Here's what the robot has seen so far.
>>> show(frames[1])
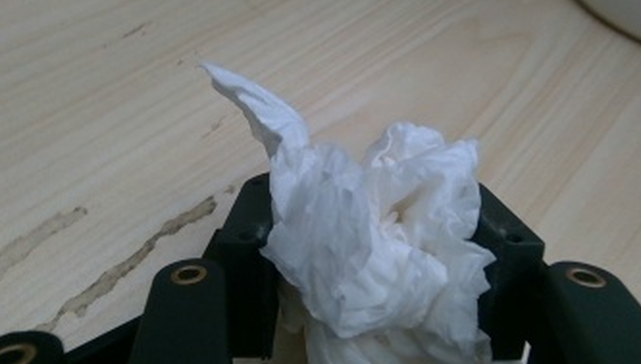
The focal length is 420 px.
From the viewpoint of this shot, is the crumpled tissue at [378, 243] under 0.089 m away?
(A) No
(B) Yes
B

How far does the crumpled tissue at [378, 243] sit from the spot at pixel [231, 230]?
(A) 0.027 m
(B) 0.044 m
A

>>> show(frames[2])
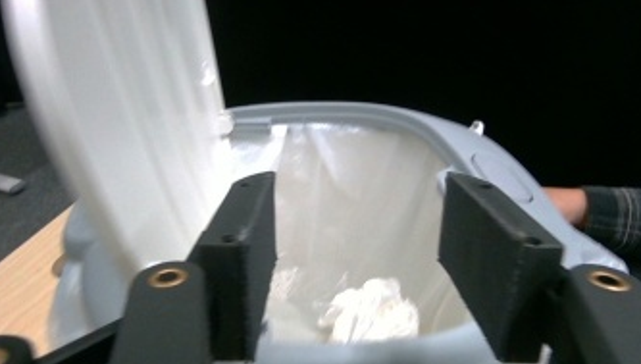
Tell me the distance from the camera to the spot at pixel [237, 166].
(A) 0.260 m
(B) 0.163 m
A

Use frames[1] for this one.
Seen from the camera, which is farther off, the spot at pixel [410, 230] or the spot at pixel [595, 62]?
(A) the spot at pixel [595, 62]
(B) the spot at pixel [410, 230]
A

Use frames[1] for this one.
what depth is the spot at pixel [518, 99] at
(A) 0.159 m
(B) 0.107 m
A

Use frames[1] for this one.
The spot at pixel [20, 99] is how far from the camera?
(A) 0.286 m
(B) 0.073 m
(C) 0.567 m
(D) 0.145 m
D

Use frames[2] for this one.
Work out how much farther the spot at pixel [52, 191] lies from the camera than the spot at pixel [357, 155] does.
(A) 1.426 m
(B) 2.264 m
A

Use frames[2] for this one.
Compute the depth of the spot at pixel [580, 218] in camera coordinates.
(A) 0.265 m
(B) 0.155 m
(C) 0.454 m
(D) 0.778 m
C

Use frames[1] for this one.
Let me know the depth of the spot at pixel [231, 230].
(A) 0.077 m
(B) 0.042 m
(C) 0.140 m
A

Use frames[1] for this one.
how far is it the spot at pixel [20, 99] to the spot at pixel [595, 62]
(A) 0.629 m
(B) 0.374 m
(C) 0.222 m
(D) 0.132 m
C

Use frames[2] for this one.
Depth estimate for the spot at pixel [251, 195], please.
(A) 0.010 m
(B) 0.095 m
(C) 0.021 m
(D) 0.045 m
B

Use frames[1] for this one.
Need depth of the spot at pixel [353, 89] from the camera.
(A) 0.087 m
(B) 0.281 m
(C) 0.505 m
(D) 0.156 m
D

